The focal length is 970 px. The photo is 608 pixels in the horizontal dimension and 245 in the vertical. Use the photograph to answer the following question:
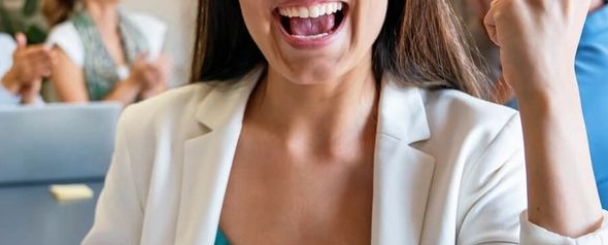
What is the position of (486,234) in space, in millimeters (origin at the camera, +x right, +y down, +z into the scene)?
(181, 112, 993)

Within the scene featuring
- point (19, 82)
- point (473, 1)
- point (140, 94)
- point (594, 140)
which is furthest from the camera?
point (140, 94)

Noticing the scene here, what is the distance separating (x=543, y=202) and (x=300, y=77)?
33cm

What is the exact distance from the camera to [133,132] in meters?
1.19

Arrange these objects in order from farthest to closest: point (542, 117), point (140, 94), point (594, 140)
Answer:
point (140, 94)
point (594, 140)
point (542, 117)

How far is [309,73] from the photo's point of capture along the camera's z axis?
1091 mm

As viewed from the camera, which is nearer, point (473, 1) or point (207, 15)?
point (207, 15)

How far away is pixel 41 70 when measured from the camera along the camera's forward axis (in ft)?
9.17

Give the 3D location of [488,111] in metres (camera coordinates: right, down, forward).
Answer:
(0.20, -0.01, 1.07)

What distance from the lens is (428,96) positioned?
45.4 inches

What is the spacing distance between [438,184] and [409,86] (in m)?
0.15

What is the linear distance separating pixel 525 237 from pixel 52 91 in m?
4.68

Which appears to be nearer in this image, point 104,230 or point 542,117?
point 542,117

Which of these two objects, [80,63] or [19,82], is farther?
[80,63]

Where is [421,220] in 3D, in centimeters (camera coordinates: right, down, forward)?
(12, 10, 104)

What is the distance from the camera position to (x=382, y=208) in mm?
1045

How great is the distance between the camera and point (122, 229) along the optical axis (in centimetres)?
116

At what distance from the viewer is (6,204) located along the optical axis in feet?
7.20

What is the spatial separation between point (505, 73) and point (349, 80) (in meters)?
0.29

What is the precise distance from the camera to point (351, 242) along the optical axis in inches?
43.8

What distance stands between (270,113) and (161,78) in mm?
2076

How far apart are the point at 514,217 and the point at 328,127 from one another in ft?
0.90

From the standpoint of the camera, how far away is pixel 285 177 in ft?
3.85
